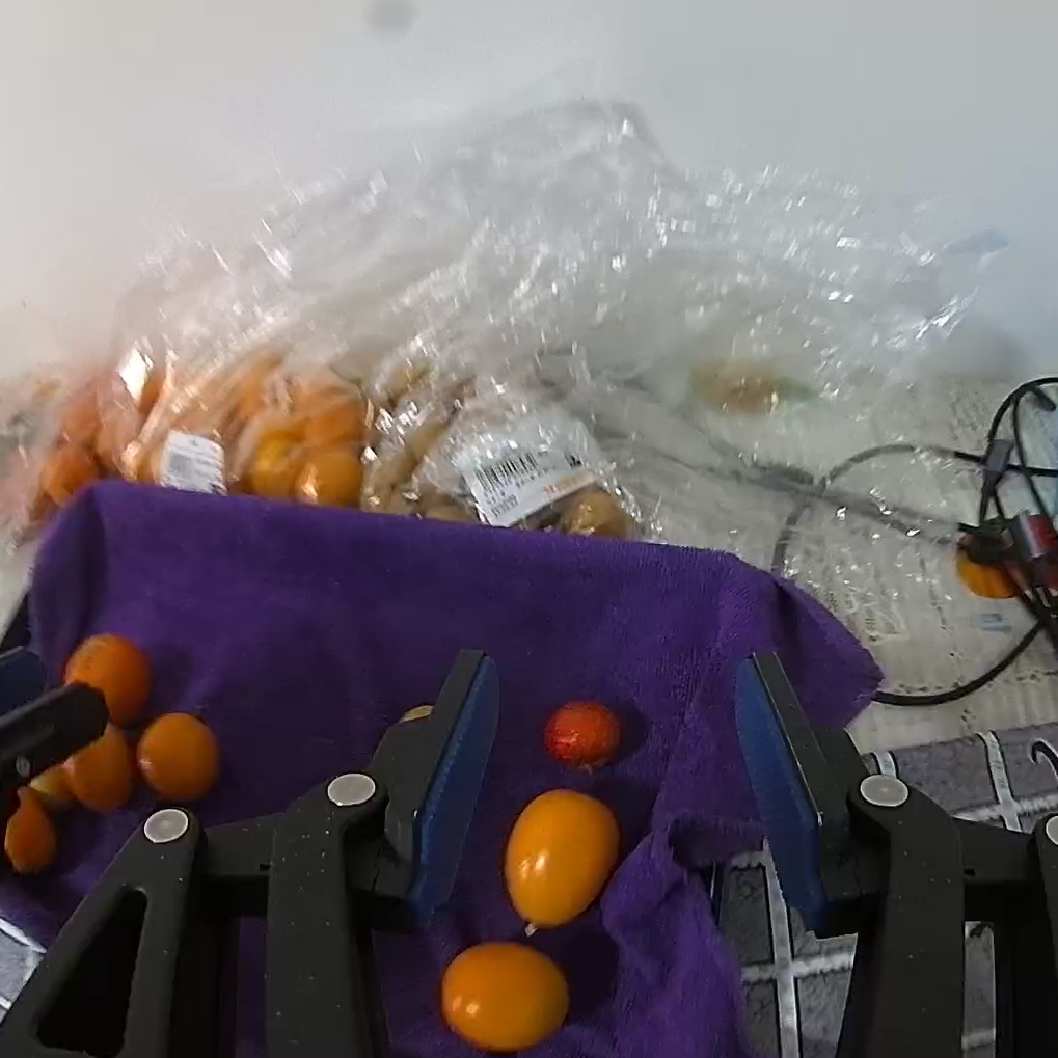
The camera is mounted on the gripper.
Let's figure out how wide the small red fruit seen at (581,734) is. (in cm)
2.4
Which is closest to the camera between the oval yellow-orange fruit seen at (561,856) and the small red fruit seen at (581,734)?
oval yellow-orange fruit
